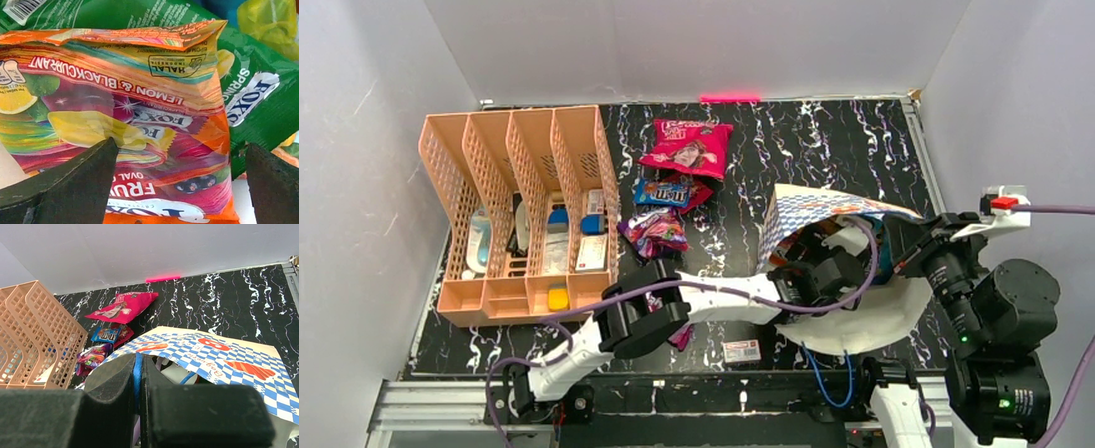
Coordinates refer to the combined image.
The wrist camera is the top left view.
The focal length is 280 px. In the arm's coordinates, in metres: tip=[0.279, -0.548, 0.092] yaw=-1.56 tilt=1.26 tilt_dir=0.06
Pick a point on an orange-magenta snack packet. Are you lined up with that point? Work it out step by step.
Orange-magenta snack packet: pixel (116, 118)
Spot straight below the gripper: (179, 148)
Error right in the image ≈ -0.025 m
Error up in the image ≈ 0.007 m
Image right, in the arm's axes = (cos(yaw), sin(yaw)) = (cos(-1.56), sin(-1.56)) = (0.011, -1.000)
Image up, in the arm's axes = (-sin(yaw), cos(yaw)) = (1.000, 0.011)
Move = error right × image right + error up × image up = -0.025 × (0.011, -1.000) + 0.007 × (1.000, 0.011) = (0.007, 0.025) m
New position = tip + move = (0.279, -0.548) + (0.007, 0.025) = (0.286, -0.523) m
Distance to move = √(0.007² + 0.025²) = 0.026 m
Lined up (within 0.02 m)? 0.026 ≥ 0.02, so no
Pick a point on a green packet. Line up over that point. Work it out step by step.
Green packet: pixel (265, 94)
Spot straight below the gripper: (179, 148)
Error right in the image ≈ 0.044 m
Error up in the image ≈ 0.018 m
Image right, in the arm's axes = (cos(yaw), sin(yaw)) = (cos(-1.56), sin(-1.56)) = (0.011, -1.000)
Image up, in the arm's axes = (-sin(yaw), cos(yaw)) = (1.000, 0.011)
Move = error right × image right + error up × image up = 0.044 × (0.011, -1.000) + 0.018 × (1.000, 0.011) = (0.018, -0.044) m
New position = tip + move = (0.279, -0.548) + (0.018, -0.044) = (0.297, -0.592) m
Distance to move = √(0.018² + (-0.044)²) = 0.048 m
Already lined up (within 0.02 m)? 0.048 ≥ 0.02, so no
